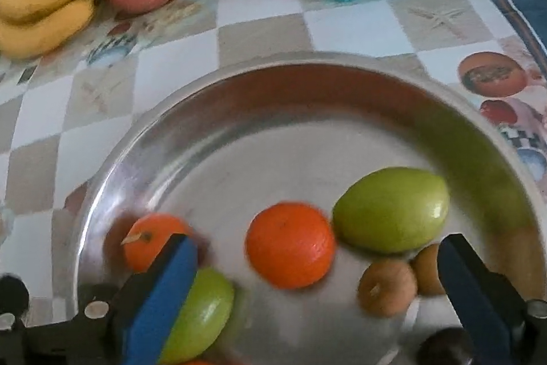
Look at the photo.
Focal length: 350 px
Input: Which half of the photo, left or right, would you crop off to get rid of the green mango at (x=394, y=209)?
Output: Right.
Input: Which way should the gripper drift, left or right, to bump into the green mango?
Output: Right.
